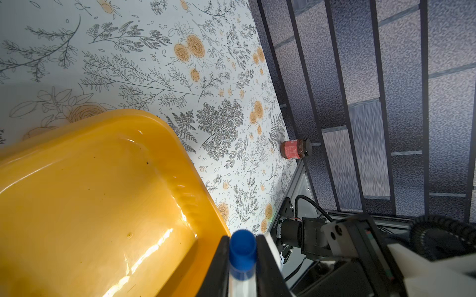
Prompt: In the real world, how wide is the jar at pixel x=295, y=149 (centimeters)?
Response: 5.3

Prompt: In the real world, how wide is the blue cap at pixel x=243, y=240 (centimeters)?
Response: 1.3

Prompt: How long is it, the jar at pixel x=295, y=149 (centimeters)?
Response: 9.2

